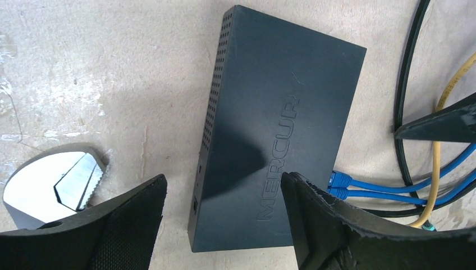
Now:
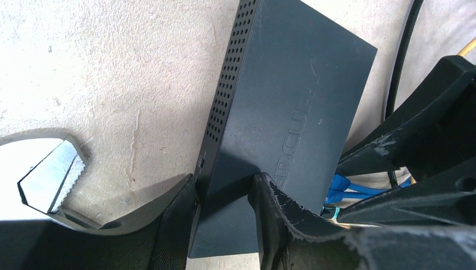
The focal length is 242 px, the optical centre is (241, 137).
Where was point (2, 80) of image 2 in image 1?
[43, 108]
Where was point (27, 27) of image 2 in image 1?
[58, 67]
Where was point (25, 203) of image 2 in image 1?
[59, 202]
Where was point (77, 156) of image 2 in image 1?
[96, 165]
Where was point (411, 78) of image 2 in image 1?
[424, 80]
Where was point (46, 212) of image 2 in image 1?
[75, 210]
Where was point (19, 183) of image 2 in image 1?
[55, 186]
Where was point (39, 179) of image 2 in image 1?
[68, 184]
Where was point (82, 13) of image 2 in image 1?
[98, 52]
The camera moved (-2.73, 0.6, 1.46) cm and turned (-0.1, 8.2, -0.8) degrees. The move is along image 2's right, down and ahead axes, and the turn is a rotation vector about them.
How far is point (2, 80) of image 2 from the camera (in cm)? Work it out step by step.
In image 1: (43, 108)
Lens distortion: small
Corrected for the turn = (43, 108) rotated by (0.1, -8.2, 0.8) degrees = (-23, 100)
Parallax in x = -23 − 2 = -25 px
Pixels from centre = -23 − 241 = -264 px
Depth = (focal length × move right − pixels from centre × move ahead) / parallax = (242 × (-2.73) − (-264) × 1.46) / (-25) = (-660.66 − (-385.44)) / (-25) = -275.22 / (-25) = 11.0 cm
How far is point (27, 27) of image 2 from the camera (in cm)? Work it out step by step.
In image 1: (58, 67)
Lens distortion: small
Corrected for the turn = (58, 67) rotated by (0.1, -8.2, 0.8) degrees = (-2, 54)
Parallax in x = -2 − 27 = -29 px
Pixels from centre = -2 − 241 = -243 px
Depth = (focal length × move right − pixels from centre × move ahead) / parallax = (242 × (-2.73) − (-243) × 1.46) / (-29) = (-660.66 − (-354.78)) / (-29) = -305.88 / (-29) = 10.5 cm
